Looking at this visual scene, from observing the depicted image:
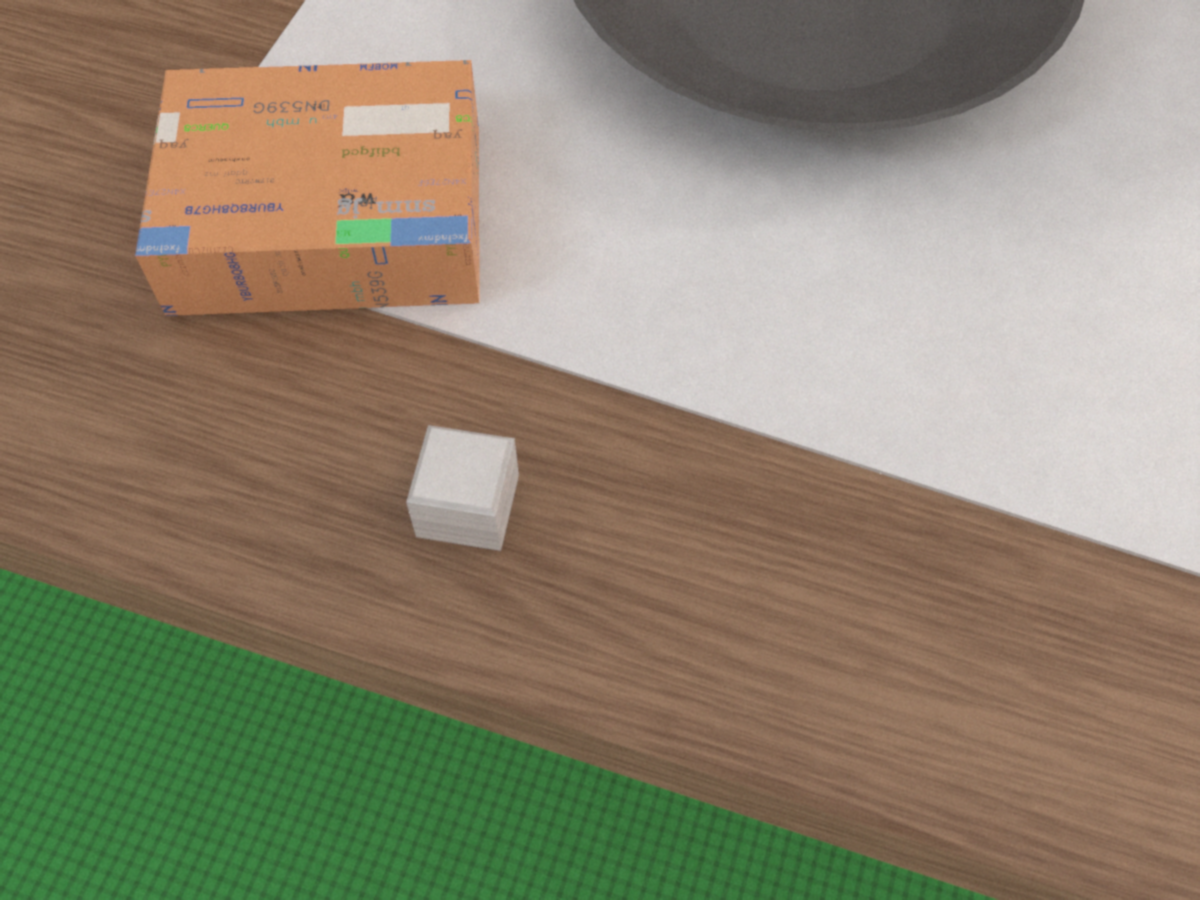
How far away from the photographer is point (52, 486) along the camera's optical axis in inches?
12.82

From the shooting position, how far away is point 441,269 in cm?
33.7

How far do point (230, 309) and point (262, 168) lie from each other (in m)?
0.039

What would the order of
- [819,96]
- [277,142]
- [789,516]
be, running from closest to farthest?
[789,516], [277,142], [819,96]

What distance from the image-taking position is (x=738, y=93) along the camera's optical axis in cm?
37.4

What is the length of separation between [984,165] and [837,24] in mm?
67

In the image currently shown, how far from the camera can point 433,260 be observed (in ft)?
1.096

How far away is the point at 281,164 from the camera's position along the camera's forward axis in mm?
341

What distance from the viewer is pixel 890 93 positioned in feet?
1.247

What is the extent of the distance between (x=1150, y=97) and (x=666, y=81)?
153 millimetres

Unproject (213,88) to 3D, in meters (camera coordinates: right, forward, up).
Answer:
(-0.107, 0.354, 0.100)

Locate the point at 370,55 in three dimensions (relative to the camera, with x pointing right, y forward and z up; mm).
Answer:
(-72, 399, 123)

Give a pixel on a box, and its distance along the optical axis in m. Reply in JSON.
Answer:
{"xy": [313, 188], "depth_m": 0.336}

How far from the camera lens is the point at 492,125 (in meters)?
0.385

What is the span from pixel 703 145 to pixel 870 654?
163mm

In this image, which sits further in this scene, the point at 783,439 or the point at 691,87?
the point at 691,87

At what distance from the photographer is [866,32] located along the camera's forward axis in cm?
39.9

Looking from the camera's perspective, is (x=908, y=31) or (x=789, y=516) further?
(x=908, y=31)
